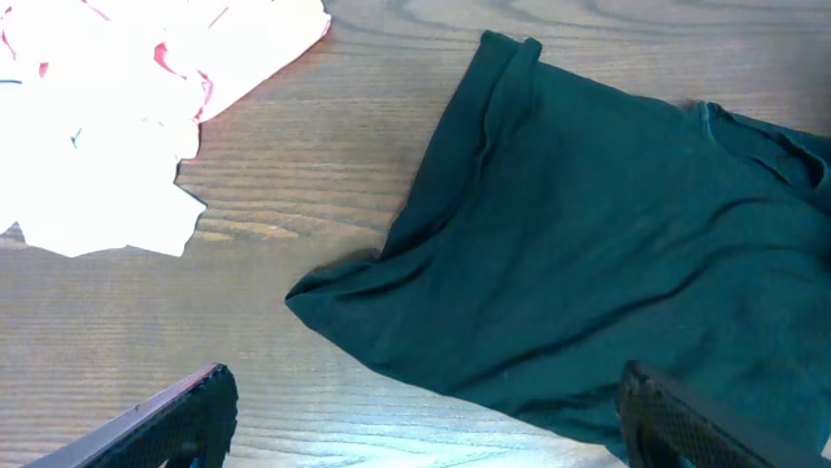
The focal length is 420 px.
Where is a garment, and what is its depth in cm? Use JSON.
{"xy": [610, 239], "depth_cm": 36.8}
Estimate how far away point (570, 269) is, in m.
0.362
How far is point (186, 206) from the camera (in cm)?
38.5
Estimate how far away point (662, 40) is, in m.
0.425
